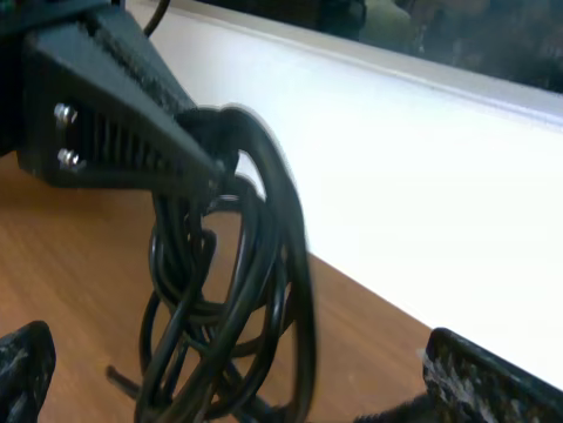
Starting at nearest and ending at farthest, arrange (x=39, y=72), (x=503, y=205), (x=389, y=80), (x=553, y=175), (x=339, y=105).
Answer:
(x=39, y=72) < (x=553, y=175) < (x=503, y=205) < (x=389, y=80) < (x=339, y=105)

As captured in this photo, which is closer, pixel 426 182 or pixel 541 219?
pixel 541 219

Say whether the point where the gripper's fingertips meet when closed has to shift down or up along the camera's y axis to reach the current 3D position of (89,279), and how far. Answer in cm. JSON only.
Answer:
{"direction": "down", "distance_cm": 7.5}

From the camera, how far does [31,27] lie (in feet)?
0.385

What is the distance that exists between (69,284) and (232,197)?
21.16 inches

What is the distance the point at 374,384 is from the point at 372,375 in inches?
0.59

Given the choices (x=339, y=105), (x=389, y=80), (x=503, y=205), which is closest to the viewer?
(x=503, y=205)

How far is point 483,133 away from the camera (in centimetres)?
54.6

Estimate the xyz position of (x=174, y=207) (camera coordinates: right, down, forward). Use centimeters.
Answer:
(-4.5, -0.2, 15.6)

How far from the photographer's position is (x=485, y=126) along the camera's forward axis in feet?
1.782

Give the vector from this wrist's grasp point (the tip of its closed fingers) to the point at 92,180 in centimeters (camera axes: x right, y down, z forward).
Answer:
(-6.8, -4.7, 5.5)

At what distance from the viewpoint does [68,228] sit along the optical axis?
67.9 cm

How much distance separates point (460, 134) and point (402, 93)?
103 millimetres

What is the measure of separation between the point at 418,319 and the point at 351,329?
13.4cm

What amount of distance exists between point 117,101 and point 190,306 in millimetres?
83

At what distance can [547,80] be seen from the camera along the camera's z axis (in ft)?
1.729

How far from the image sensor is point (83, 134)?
0.466ft

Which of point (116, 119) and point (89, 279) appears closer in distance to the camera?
point (116, 119)

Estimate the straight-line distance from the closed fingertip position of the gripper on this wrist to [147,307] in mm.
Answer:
495

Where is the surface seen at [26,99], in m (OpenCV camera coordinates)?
(-0.092, -0.041, 0.128)

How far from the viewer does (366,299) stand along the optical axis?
0.705 metres

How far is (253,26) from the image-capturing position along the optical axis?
28.59 inches

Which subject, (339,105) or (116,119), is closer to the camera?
(116,119)

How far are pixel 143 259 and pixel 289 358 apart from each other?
0.303 meters

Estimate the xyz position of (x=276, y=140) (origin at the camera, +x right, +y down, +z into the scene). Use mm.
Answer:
(-12, -141, 758)

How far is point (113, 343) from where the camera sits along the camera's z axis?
50.0 cm

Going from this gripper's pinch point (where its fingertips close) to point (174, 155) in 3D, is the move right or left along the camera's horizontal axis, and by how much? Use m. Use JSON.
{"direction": "left", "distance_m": 0.030}
